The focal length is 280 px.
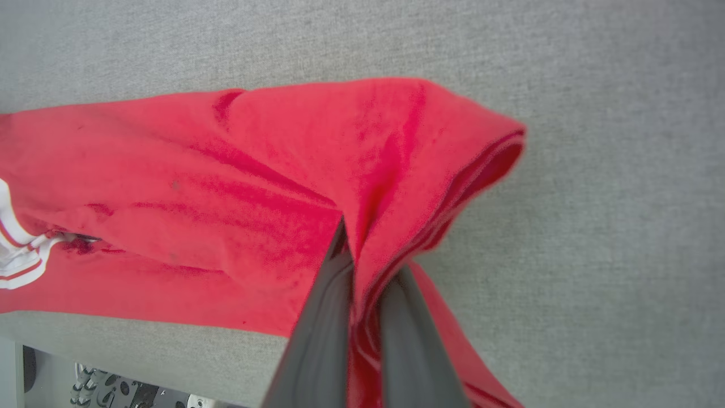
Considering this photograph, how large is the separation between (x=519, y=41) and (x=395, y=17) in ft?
0.201

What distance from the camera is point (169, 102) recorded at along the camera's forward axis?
16.6cm

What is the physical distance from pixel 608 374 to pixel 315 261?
147 millimetres

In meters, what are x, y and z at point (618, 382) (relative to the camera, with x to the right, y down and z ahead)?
(0.117, 0.083, 0.117)

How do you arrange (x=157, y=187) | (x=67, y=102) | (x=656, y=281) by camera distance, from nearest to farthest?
(x=656, y=281) → (x=157, y=187) → (x=67, y=102)

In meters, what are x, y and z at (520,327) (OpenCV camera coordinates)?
(0.076, 0.060, 0.128)

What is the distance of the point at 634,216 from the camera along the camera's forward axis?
0.116m

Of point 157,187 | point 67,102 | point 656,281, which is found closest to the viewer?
point 656,281

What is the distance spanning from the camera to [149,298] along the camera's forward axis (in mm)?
176

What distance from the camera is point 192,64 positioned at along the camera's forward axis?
170 mm

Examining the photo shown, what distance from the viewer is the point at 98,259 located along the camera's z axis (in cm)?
18.3

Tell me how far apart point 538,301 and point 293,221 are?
126 millimetres

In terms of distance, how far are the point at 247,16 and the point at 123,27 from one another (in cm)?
10.7

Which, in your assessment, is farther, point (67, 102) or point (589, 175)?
point (67, 102)

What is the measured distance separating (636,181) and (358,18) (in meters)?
0.152

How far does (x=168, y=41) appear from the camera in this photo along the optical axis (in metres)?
0.176

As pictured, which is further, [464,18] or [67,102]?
[67,102]

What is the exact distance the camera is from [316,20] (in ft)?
0.495

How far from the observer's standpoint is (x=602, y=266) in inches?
4.70

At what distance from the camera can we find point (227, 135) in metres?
0.151

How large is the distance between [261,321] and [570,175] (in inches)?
7.02

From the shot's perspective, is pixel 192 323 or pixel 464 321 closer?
pixel 464 321

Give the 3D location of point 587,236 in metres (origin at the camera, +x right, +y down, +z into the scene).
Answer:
(0.102, 0.016, 0.121)
